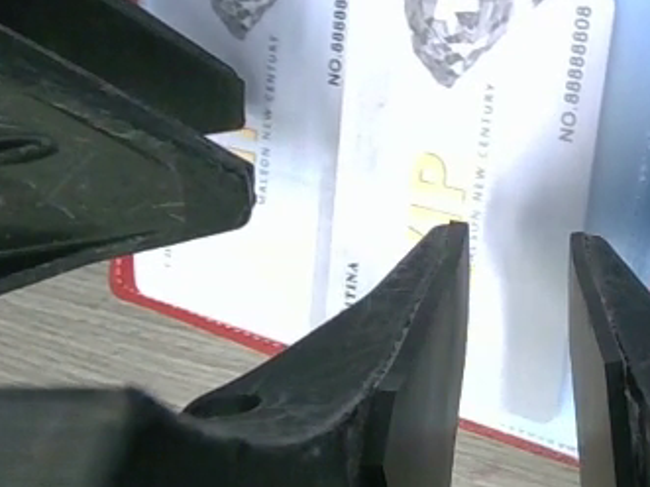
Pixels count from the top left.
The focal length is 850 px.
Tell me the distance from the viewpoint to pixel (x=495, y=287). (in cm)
Roughly 16.7 centimetres.
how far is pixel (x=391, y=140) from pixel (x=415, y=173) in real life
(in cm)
About 0.8 centimetres, straight-line.
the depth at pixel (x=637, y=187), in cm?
Pixel (x=637, y=187) sits about 14.4 centimetres away.
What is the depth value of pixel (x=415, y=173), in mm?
Approximately 172 millimetres.
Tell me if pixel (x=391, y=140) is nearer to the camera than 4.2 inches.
Nope.
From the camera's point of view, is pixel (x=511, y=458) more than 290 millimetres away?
Nope.
